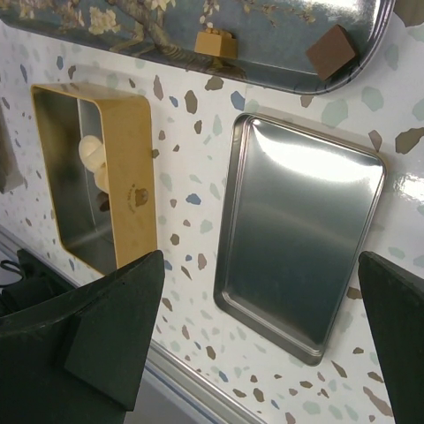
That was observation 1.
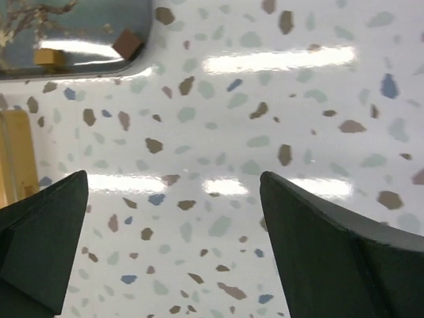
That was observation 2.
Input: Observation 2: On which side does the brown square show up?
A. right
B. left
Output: B
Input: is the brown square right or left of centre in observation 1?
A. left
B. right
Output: B
